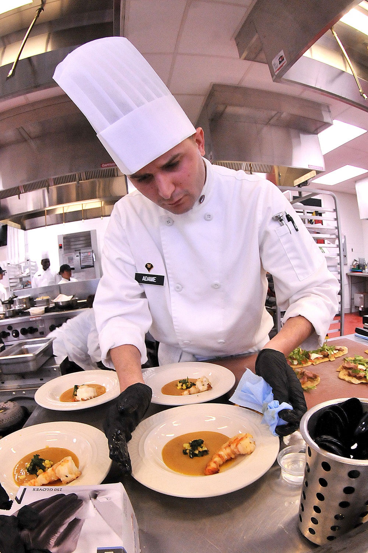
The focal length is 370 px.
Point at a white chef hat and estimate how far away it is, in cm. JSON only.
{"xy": [123, 102], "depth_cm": 88.0}
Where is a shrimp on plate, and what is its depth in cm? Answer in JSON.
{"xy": [57, 473], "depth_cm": 60.7}
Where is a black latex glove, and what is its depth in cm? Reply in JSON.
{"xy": [126, 422], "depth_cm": 67.1}
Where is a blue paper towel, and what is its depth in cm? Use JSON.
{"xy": [259, 399], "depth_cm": 70.4}
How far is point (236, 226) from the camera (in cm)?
103.0
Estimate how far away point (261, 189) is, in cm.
100.8
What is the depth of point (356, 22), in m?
1.25
